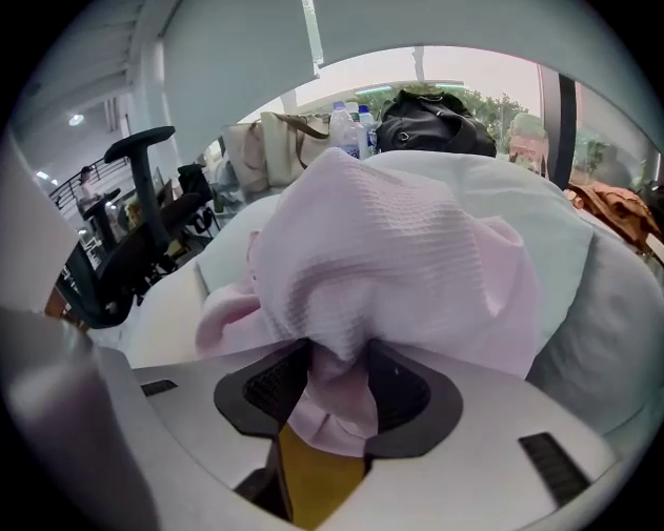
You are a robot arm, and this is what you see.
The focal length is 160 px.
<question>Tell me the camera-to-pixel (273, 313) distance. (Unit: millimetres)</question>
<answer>102 mm.</answer>
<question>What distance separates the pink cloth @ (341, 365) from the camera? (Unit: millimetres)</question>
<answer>87 mm.</answer>
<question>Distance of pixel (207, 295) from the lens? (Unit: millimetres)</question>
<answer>216 mm.</answer>
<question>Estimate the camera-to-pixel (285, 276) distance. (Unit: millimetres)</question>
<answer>95 mm.</answer>
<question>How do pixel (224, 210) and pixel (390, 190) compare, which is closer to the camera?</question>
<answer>Pixel (390, 190).</answer>
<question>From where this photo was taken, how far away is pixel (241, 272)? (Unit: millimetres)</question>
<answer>196 mm.</answer>
